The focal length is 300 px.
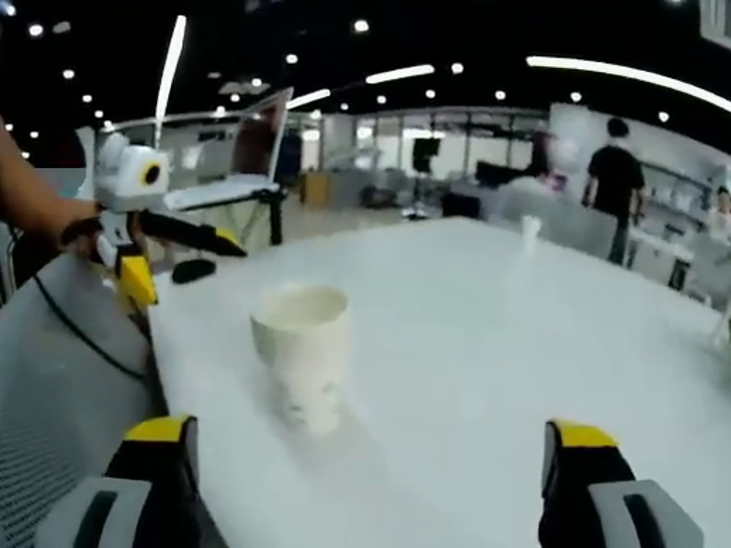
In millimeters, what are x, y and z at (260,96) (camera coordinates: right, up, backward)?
(-2158, 3712, -5162)

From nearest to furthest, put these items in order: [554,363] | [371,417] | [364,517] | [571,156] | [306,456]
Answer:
[364,517]
[306,456]
[371,417]
[554,363]
[571,156]

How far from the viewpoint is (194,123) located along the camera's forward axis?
4958 mm

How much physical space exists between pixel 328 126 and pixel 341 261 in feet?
20.301

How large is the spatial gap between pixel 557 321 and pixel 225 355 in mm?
498

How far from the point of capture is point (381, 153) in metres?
5.741

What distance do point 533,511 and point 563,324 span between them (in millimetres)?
351

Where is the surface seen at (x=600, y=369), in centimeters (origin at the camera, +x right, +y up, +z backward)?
(31.7, -12.4, -29.7)

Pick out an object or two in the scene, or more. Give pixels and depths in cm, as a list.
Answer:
- white oval bench (494,372): 30.8 cm
- cream paper cup (301,350): 18.4 cm

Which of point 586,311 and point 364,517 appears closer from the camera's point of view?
point 364,517

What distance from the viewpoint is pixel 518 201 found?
1.964 metres

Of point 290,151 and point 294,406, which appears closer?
point 294,406

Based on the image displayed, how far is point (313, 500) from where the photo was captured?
6.45 inches

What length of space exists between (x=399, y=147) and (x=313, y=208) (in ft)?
6.933

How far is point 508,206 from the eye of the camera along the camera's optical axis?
2.024m

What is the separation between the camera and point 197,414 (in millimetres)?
226

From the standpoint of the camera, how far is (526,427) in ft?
0.743

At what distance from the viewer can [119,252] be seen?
0.186 meters
